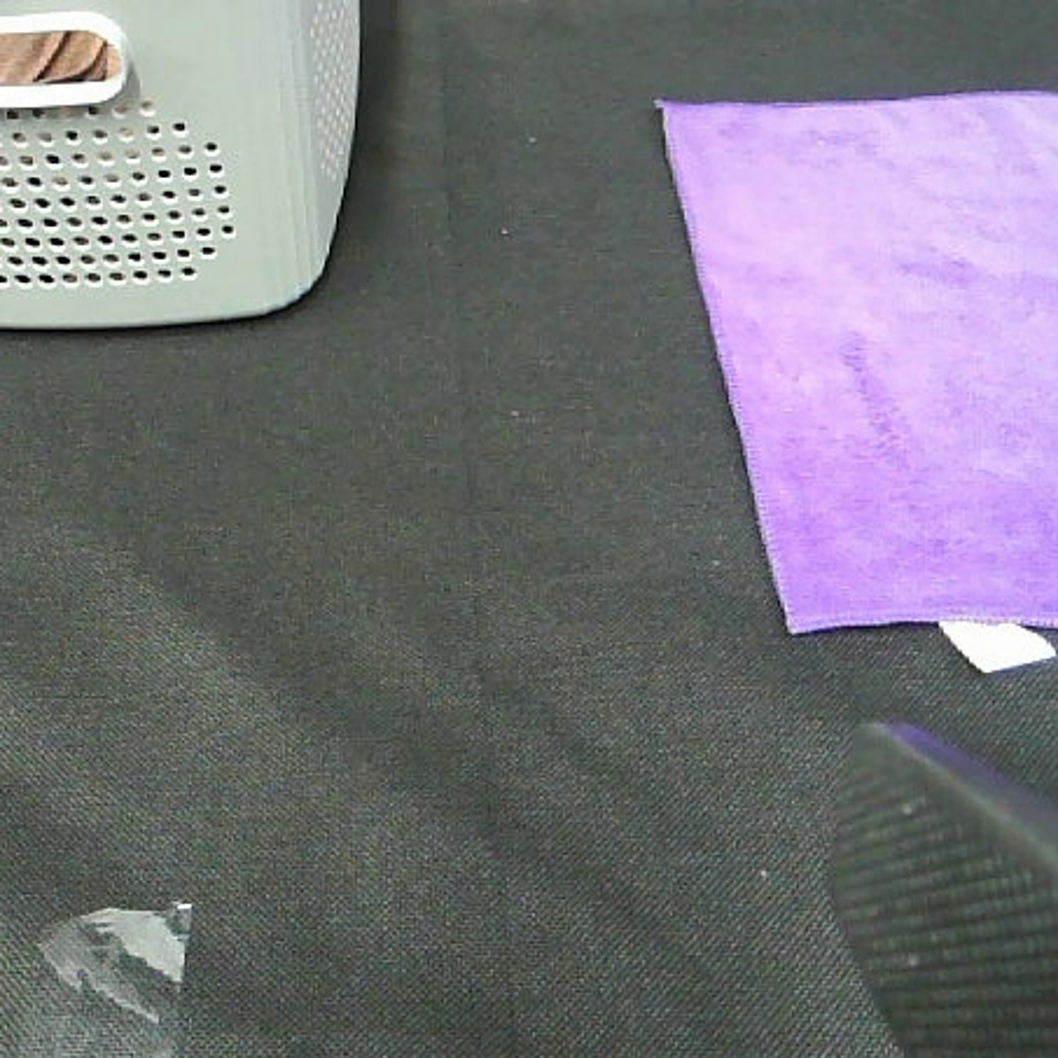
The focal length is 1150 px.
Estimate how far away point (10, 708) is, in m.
0.407
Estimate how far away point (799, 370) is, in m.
0.493
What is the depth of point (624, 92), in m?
0.629
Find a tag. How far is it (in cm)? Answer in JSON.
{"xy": [998, 645], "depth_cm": 40.5}
